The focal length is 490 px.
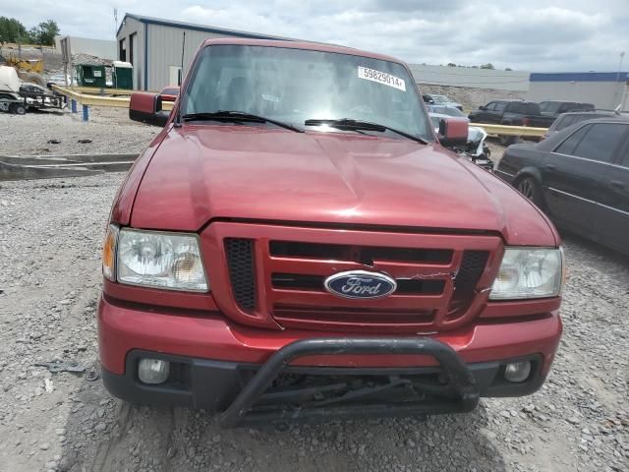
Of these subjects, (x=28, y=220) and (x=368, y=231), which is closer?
(x=368, y=231)

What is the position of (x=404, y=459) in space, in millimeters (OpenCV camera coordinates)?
(427, 1061, 2326)

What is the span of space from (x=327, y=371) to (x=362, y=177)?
796 mm

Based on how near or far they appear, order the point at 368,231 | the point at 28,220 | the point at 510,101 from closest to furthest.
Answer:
the point at 368,231
the point at 28,220
the point at 510,101

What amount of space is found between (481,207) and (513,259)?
0.80 ft

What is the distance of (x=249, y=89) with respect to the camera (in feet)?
10.3

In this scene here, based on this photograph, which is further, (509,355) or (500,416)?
(500,416)

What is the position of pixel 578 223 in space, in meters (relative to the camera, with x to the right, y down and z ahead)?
(3.06, -0.14, 5.68)

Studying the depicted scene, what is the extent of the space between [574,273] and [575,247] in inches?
43.2

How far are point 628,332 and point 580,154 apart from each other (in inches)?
112

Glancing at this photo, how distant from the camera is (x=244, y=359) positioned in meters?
1.75

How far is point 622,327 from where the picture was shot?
3922 mm

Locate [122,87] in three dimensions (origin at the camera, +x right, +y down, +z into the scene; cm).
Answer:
(-1359, -1053, 3466)

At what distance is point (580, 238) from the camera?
248 inches

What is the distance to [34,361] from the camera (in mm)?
2867

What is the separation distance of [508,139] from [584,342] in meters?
16.3

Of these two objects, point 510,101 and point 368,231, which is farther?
point 510,101

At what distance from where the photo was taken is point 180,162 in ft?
7.13

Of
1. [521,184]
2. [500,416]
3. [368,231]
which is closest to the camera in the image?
[368,231]

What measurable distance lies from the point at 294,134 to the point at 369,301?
1321mm

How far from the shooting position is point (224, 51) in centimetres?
336

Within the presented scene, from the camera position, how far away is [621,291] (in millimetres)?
4652

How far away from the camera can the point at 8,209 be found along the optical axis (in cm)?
588
